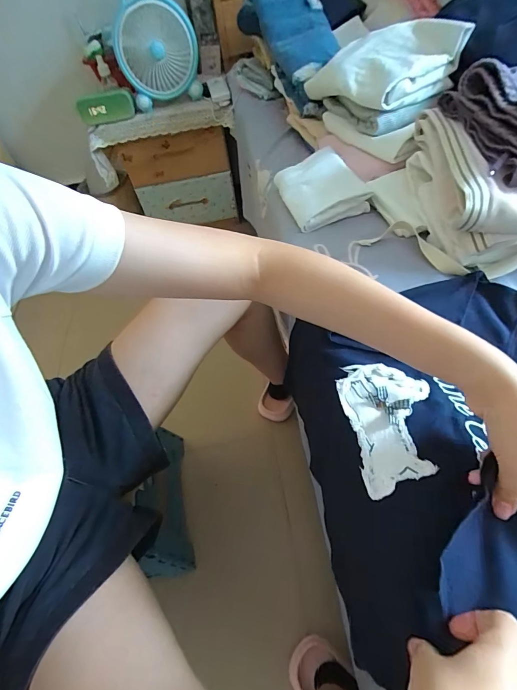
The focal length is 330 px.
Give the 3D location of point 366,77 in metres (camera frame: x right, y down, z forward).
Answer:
(0.173, -0.429, 0.530)

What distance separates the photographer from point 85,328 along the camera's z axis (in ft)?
2.609

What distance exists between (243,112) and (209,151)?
0.543ft

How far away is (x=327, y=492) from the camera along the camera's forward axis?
1.688ft

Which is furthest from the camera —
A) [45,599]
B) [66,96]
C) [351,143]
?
[66,96]

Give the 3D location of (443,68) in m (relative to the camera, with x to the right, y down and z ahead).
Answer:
(0.290, -0.433, 0.517)

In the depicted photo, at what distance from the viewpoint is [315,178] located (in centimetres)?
55.7

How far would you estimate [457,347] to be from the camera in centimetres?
24.8

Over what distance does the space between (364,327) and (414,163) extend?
1.155 ft

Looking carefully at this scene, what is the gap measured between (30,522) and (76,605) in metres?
0.155

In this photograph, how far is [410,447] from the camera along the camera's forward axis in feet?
1.016

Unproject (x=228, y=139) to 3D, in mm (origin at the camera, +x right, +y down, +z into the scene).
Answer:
(-92, -622, 1002)

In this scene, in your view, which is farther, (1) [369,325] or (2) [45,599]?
(2) [45,599]

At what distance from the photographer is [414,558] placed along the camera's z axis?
1.413 feet

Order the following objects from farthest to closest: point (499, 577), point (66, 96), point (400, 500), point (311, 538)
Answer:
1. point (66, 96)
2. point (311, 538)
3. point (400, 500)
4. point (499, 577)

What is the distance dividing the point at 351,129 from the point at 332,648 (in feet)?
2.895

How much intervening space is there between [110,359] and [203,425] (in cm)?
39.4

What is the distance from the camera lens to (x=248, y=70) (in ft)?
2.729

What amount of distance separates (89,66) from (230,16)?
1.391 ft

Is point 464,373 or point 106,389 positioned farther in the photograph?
point 106,389

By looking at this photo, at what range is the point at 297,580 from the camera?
0.627 meters

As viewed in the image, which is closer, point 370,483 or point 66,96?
point 370,483

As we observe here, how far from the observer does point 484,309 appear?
1.303 ft
